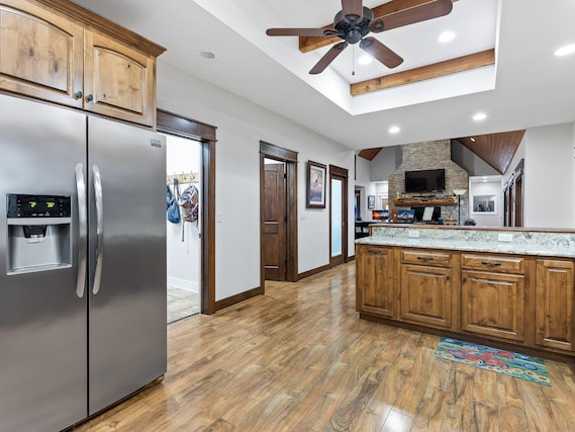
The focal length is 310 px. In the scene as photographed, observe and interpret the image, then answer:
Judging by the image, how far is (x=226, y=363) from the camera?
2.43m

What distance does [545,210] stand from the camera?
16.4ft

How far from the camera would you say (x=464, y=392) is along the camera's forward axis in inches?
80.4

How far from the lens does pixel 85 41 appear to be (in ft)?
5.70

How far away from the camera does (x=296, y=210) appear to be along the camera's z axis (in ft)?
16.7

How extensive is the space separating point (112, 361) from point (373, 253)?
8.08 ft

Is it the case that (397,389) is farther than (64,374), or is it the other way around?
(397,389)

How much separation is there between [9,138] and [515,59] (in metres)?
3.84

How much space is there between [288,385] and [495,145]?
903cm

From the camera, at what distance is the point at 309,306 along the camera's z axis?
3.87m

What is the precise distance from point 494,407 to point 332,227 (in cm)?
468

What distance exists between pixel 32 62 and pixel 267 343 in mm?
2553

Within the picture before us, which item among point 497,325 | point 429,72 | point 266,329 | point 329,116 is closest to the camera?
point 497,325

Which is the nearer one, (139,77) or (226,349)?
(139,77)

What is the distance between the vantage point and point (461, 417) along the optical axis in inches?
70.4

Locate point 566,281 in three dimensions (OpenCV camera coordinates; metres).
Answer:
(2.18, 0.51, 2.38)

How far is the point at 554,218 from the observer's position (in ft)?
16.2

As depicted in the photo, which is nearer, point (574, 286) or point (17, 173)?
point (17, 173)

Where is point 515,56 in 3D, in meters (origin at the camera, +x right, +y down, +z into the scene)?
(2.07, -1.45, 2.77)

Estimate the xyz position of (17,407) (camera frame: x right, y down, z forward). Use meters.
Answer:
(-1.27, 0.90, 1.45)

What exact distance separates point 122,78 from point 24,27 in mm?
488

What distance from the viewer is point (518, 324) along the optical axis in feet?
8.37

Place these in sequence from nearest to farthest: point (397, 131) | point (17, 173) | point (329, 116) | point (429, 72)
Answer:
point (17, 173)
point (429, 72)
point (329, 116)
point (397, 131)
